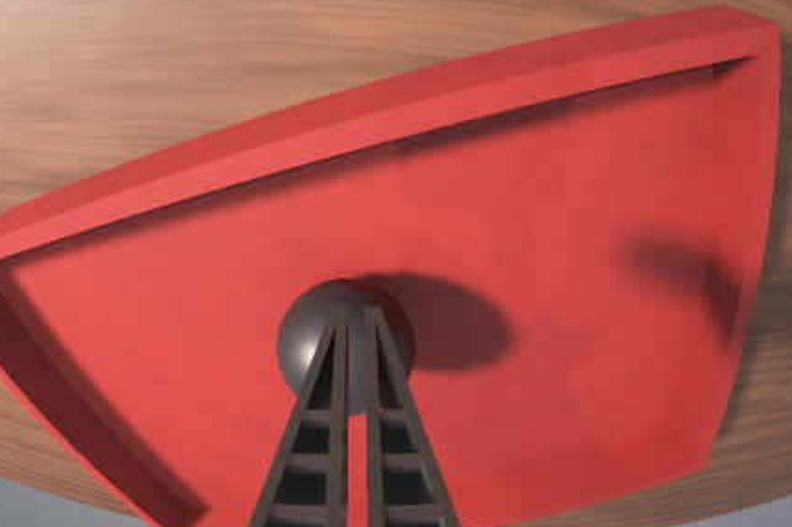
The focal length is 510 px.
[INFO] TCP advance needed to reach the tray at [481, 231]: 6.8 cm.
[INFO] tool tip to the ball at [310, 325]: 5.4 cm.
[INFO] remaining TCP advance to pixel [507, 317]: 6.7 cm.
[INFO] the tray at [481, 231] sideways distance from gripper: Right by 3.8 cm.
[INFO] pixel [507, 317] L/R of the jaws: Right.
